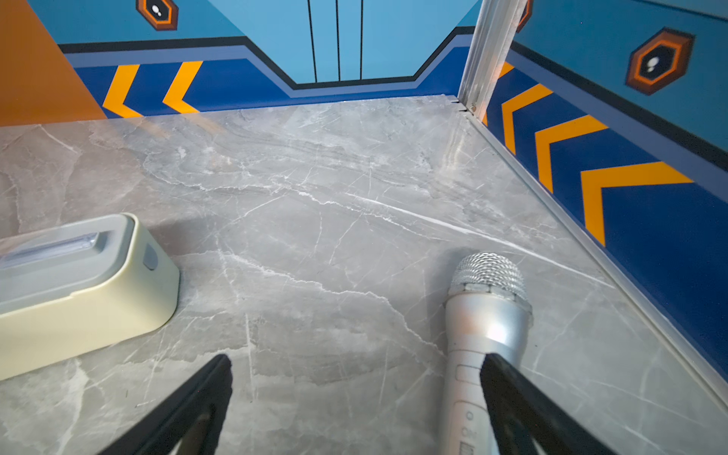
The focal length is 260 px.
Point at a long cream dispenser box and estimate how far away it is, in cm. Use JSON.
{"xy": [89, 278], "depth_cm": 13.4}
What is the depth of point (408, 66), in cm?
42.3
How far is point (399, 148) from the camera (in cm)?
32.6
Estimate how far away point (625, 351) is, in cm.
17.1
